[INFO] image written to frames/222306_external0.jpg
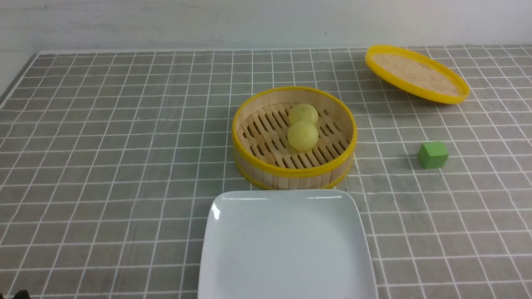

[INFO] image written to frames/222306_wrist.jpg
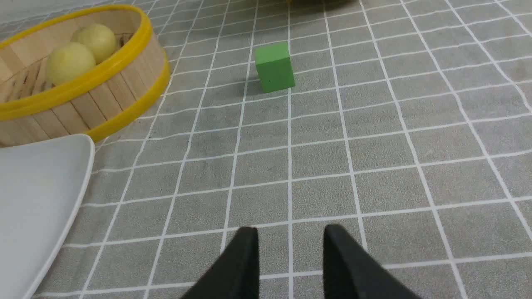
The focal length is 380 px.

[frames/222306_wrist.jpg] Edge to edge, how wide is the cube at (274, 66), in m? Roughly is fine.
0.04
